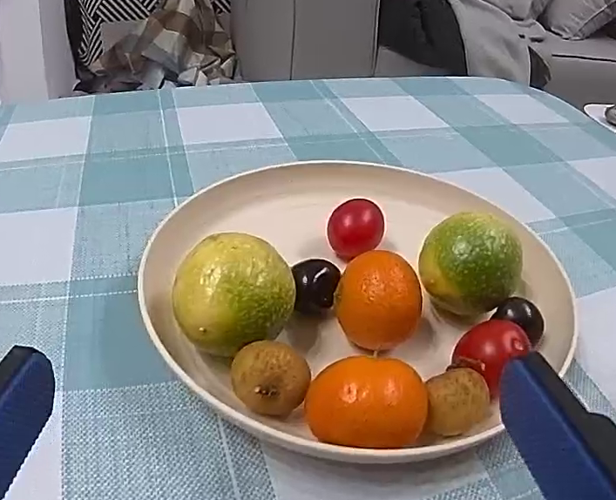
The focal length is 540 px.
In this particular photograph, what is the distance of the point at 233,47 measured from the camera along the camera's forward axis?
1.52 meters

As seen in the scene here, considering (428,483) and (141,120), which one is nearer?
(428,483)

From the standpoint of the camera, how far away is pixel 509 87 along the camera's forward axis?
21.98 inches

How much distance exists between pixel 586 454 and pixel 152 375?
17.3 cm

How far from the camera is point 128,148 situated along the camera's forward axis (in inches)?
14.67

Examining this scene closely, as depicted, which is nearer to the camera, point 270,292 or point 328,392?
point 328,392

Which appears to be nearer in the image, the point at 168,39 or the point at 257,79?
the point at 257,79

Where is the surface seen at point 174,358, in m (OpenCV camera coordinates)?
(-0.049, 0.041, 0.192)

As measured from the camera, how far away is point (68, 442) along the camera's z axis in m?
0.18

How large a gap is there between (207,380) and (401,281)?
85 mm

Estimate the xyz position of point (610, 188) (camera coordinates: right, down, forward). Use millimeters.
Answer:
(241, -43, 375)

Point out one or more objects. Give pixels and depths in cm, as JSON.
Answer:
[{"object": "smaller longan", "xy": [458, 401], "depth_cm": 17.7}, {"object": "big green-yellow citrus", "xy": [234, 294], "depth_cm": 18.8}, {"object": "plate", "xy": [204, 209], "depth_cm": 27.2}, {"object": "orange mandarin", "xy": [378, 300], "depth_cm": 20.6}, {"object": "dark cherry", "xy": [314, 287], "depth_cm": 22.8}, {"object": "red tomato", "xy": [356, 226], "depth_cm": 26.2}]

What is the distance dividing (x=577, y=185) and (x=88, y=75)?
152.3cm

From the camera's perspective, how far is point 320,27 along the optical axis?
956mm

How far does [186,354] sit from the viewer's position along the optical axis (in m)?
0.21

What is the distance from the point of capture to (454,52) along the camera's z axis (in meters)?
1.03

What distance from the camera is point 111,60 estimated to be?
4.886 feet

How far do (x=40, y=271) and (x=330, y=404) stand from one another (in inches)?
6.90
